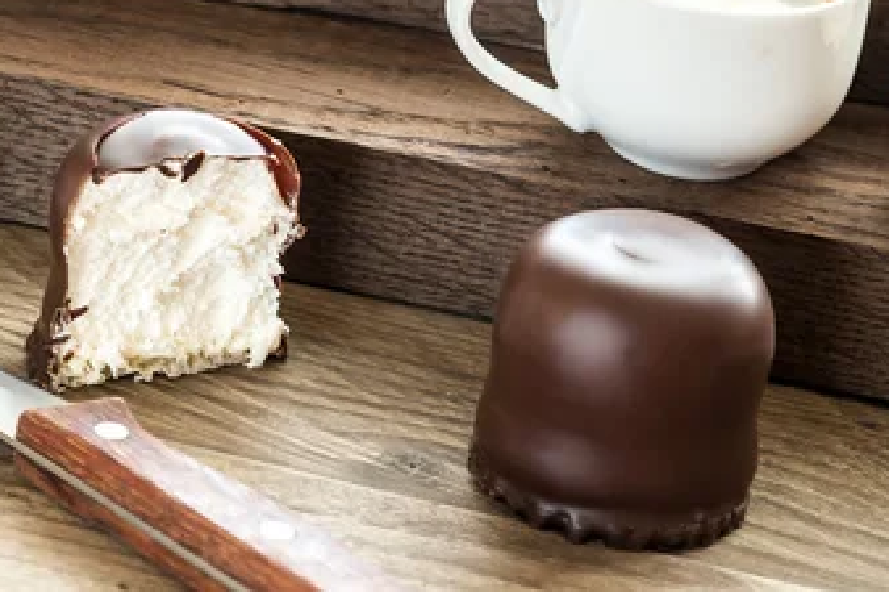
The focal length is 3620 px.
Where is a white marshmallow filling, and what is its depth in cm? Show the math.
Location: (172, 272)
Endpoints: (51, 369), (277, 188)
Size in the image = sqrt((277 - 51)^2 + (369 - 188)^2) = 290 px
Actual size ≈ 5.7 cm
Depth = focal length * actual size / size in the image = 3620 * 5.7 / 290 = 71.2 cm
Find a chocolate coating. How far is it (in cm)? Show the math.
Location: (627, 382)
Endpoints: (606, 540), (648, 211)
Size in the image = sqrt((648 - 606)^2 + (540 - 211)^2) = 332 px
Actual size ≈ 6.1 cm
Depth = focal length * actual size / size in the image = 3620 * 6.1 / 332 = 66.5 cm
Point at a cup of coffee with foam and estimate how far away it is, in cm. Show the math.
Location: (685, 27)
Endpoints: (448, 17), (858, 38)
Size in the image = sqrt((858 - 448)^2 + (38 - 17)^2) = 411 px
Actual size ≈ 8.2 cm
Depth = focal length * actual size / size in the image = 3620 * 8.2 / 411 = 72.2 cm
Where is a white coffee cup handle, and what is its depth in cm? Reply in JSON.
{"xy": [477, 48], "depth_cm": 73.9}
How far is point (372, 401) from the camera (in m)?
0.713
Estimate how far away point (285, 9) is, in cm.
80.0
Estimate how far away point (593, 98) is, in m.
0.726
